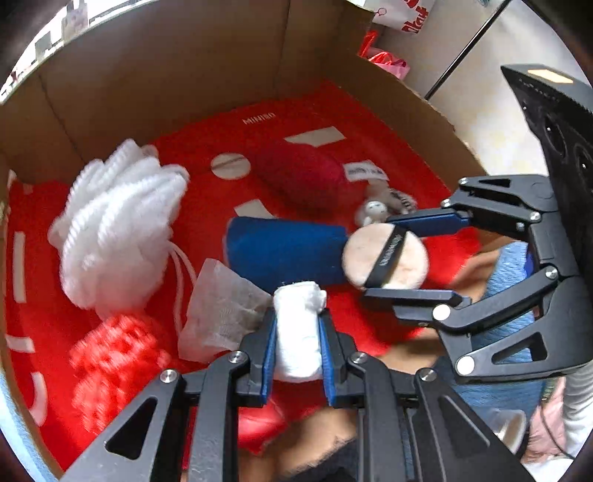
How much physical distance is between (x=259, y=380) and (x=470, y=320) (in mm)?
87

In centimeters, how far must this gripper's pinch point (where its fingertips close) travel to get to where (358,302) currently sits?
4.1

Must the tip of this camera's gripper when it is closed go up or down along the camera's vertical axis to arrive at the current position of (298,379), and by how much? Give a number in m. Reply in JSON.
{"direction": "down", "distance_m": 0.020}

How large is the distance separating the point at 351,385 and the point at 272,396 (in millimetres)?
61

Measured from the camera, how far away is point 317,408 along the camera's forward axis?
107mm

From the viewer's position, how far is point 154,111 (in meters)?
0.14

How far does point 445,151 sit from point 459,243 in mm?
83

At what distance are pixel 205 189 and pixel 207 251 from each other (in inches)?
2.03

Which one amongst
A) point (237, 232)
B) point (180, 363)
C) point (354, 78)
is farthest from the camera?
point (354, 78)

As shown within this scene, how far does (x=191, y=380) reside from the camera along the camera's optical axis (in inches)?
2.72

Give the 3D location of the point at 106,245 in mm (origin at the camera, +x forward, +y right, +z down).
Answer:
(66, -75, -5)

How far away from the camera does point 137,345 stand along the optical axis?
75 mm

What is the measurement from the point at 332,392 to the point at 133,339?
0.08 m

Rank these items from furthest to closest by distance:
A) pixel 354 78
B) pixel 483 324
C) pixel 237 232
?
pixel 354 78 → pixel 237 232 → pixel 483 324

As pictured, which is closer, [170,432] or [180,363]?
[170,432]

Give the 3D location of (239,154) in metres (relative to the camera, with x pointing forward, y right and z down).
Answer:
(0.173, -0.048, -0.087)

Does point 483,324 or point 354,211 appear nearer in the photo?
point 483,324

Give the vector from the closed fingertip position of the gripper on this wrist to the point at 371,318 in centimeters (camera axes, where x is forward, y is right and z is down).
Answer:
(0.8, 4.8, 0.4)

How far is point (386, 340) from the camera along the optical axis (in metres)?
0.13

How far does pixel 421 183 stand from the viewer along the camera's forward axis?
176 mm

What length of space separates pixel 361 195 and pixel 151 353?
0.16 metres

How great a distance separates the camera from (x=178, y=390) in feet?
0.20

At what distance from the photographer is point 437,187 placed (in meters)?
0.17

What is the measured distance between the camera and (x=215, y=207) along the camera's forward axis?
150 millimetres

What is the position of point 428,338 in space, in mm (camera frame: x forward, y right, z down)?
(118, 81, 50)

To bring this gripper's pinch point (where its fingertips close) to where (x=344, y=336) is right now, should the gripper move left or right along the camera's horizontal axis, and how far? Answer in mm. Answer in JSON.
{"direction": "right", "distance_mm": 21}

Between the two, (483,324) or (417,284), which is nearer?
(483,324)
